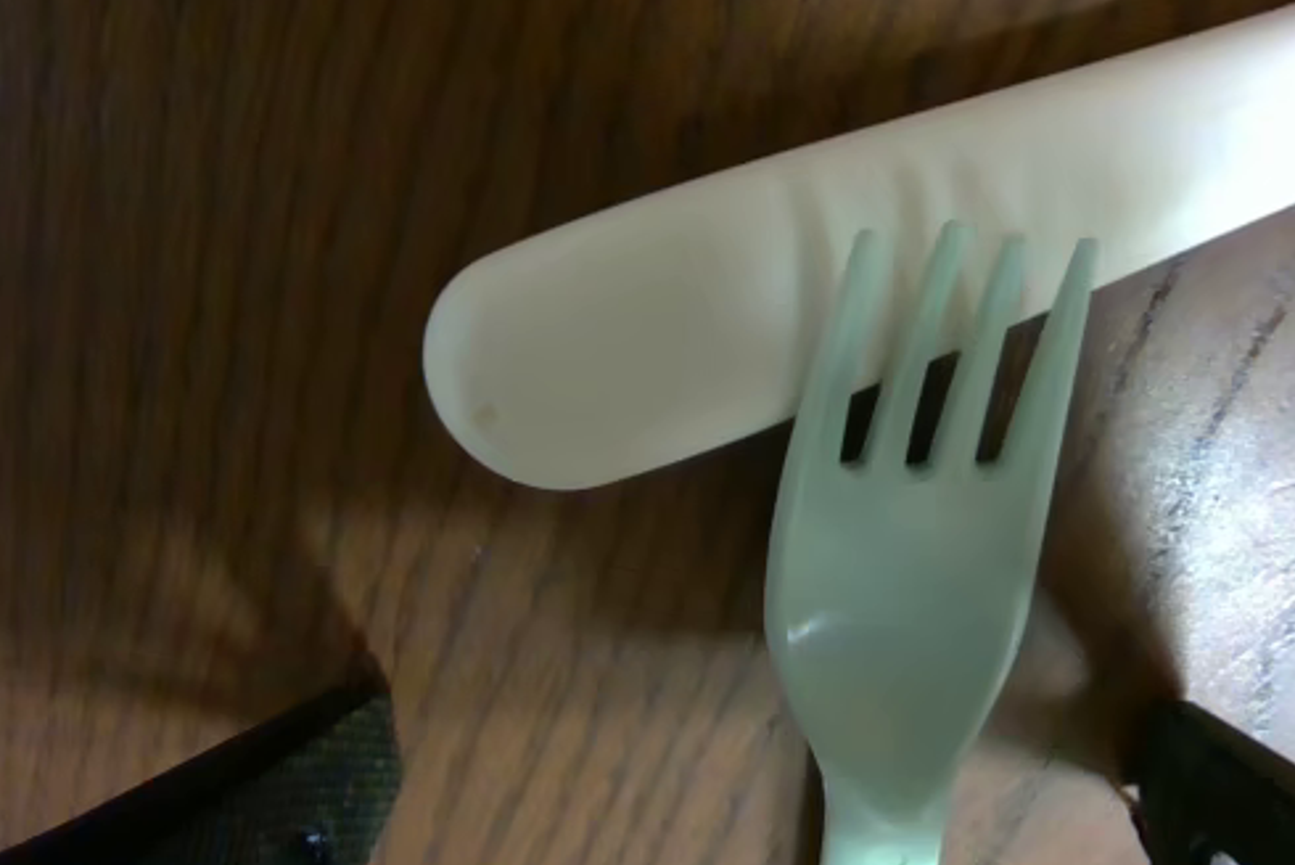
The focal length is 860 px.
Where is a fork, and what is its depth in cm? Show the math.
Pixel: (905, 540)
Edges: (770, 546), (1030, 598)
Size in the image = sqrt((1030 - 770)^2 + (598 - 546)^2) = 265 px
True size: about 2.5 cm
Depth = focal length * true size / size in the image = 860 * 2.5 / 265 = 8.1 cm
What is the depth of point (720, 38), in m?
0.067
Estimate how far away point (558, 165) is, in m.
0.071
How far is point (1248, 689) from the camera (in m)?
0.092
